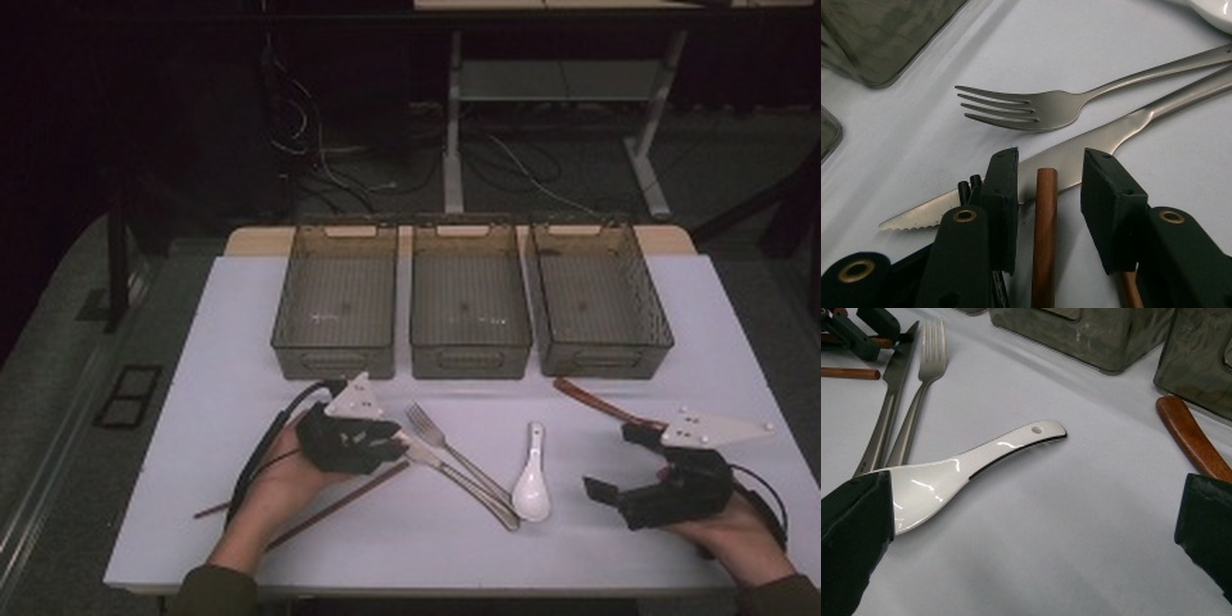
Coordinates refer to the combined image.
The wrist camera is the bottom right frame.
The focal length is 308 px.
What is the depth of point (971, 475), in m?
0.166
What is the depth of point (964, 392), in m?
0.235
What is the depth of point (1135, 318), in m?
0.197
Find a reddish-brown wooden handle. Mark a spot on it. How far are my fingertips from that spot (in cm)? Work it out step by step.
Where the fingertips would meet: at (1027, 477), depth ~ 11.2 cm
Reddish-brown wooden handle: at (1198, 441), depth ~ 16.8 cm
Forward = object depth - fingertip depth = 16.8 - 11.2 = 5.6 cm
Right of the fingertips ~ 9.9 cm
Down from the fingertips ~ -1.6 cm
Total distance = sqrt(forward**2 + right**2 + down**2) = sqrt(5.6**2 + 9.9**2 + (-1.6)**2) = 11.5 cm
